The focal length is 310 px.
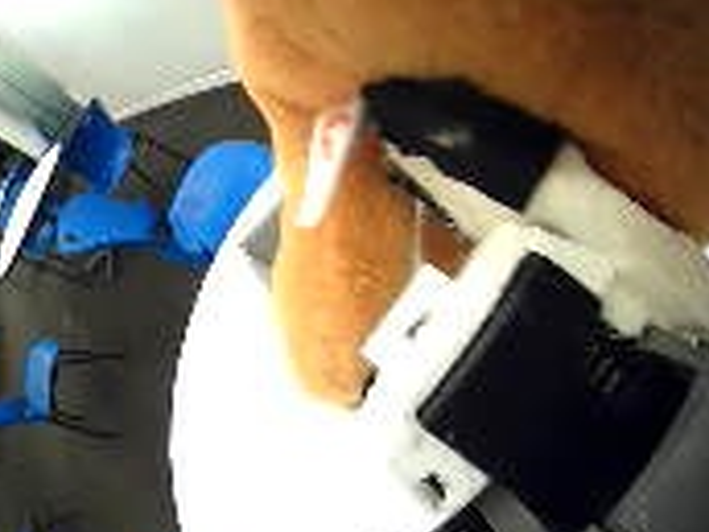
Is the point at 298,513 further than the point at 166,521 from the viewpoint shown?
No

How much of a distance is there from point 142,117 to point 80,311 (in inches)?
92.77

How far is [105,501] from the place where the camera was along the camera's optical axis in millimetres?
1214

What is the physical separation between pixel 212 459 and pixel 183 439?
0.062 metres

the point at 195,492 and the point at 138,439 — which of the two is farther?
the point at 138,439

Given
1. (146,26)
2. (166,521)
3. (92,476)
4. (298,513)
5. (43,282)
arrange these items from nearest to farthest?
(298,513) < (166,521) < (92,476) < (146,26) < (43,282)

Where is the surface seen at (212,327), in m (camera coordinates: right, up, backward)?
(-0.207, -0.090, -0.420)

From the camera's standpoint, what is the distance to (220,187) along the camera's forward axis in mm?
1053

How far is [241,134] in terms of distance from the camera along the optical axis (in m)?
2.022

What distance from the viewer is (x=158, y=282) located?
5.616 ft

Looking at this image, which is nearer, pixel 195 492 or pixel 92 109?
pixel 195 492

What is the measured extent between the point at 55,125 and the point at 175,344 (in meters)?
4.351

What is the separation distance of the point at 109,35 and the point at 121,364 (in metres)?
2.757

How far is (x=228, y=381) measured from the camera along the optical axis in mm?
380

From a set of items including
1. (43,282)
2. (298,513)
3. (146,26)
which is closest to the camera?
(298,513)

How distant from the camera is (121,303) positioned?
1.770 m

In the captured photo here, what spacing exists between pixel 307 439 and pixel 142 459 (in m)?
1.681

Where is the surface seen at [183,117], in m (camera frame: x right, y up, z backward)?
(-1.551, 1.417, -2.483)

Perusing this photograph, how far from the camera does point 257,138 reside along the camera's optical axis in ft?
6.355

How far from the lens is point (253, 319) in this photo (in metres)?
0.403

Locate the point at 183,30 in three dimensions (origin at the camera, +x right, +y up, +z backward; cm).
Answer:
(-126.0, 186.8, -184.4)

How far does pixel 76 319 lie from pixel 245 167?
219.4 cm

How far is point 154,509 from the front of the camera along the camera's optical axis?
1128 millimetres
